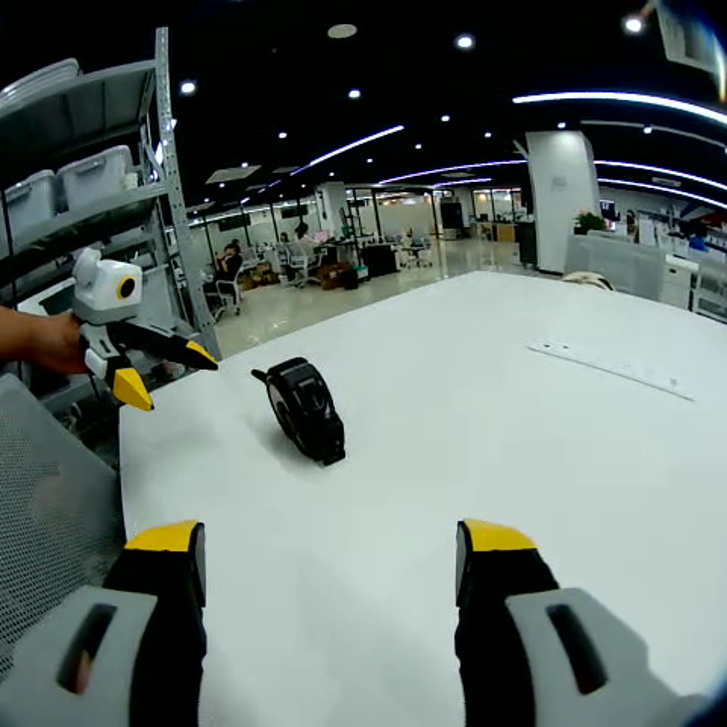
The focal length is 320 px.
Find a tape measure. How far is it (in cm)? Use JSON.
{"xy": [299, 393], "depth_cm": 28.9}
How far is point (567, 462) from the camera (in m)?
0.225
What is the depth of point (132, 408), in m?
0.494
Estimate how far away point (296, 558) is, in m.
0.206
